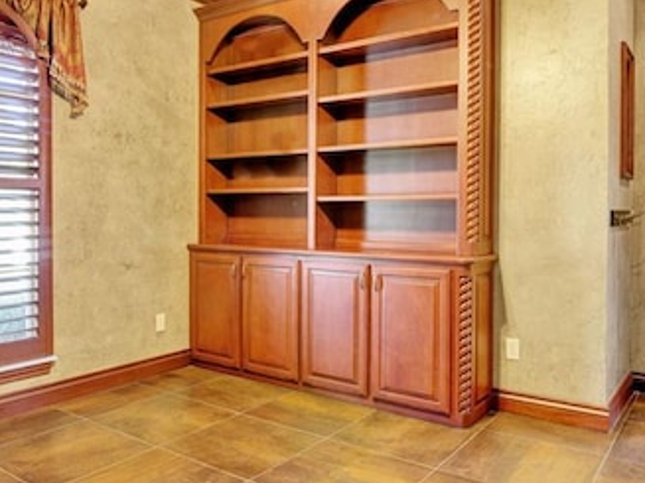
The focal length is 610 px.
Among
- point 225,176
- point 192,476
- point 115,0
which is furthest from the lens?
point 225,176

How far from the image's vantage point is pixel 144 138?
403 centimetres

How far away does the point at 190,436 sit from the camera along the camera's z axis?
3130 millimetres

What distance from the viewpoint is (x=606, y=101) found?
10.5 feet

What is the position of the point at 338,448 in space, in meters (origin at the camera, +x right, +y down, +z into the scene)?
(0.07, 1.01, 3.01)

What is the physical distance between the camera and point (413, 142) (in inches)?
138

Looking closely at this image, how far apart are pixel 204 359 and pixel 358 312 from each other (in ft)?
4.56

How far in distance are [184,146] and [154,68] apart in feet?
1.92

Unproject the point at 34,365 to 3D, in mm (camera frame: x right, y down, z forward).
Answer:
(-1651, 709, 3443)

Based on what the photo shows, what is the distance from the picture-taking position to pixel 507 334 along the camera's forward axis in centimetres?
354

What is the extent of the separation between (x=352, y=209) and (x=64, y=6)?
2.15 metres

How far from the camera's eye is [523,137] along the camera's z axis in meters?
3.43

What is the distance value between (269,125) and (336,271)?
4.43ft

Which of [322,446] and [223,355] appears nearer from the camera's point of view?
[322,446]

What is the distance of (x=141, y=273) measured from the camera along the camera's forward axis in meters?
4.06

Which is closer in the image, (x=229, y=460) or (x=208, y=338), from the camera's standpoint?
(x=229, y=460)

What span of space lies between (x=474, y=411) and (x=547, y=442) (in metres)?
0.40

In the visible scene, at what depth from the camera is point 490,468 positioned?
9.21 feet

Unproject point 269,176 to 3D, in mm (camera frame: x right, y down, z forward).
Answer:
(-398, -482, 4463)

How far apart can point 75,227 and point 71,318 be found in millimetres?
551

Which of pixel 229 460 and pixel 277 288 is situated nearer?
pixel 229 460

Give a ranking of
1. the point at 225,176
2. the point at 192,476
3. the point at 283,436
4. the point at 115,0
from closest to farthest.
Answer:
1. the point at 192,476
2. the point at 283,436
3. the point at 115,0
4. the point at 225,176

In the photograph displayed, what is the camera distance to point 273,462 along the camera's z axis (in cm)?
283
